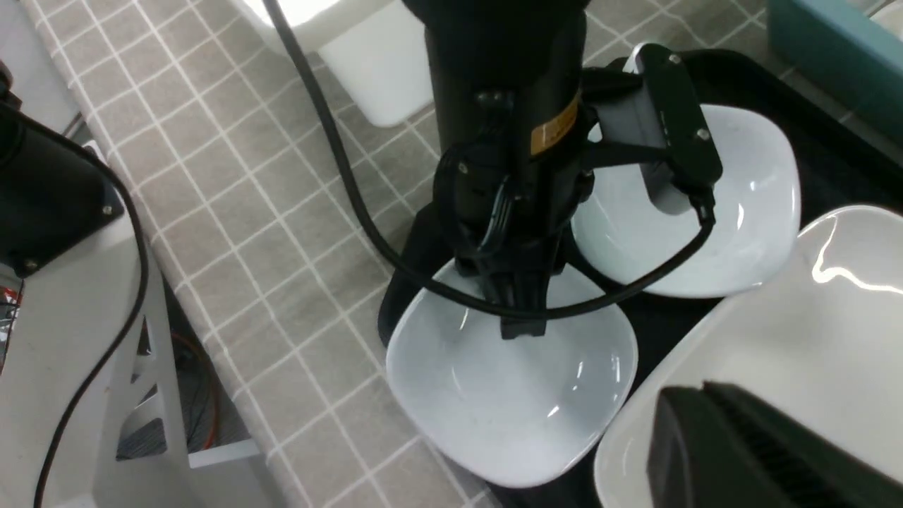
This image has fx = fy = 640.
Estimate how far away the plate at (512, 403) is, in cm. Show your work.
Actual size: about 12.9 cm
Opposite edges: (389, 383), (622, 401)
Size in pixels = sqrt((622 - 389)^2 + (401 - 383)^2) = 234 px
Depth = focal length * actual size / size in pixels = 640 * 12.9 / 234 = 35.3 cm
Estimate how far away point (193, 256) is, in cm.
46.1
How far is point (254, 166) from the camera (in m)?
0.48
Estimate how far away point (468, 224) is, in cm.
27.8
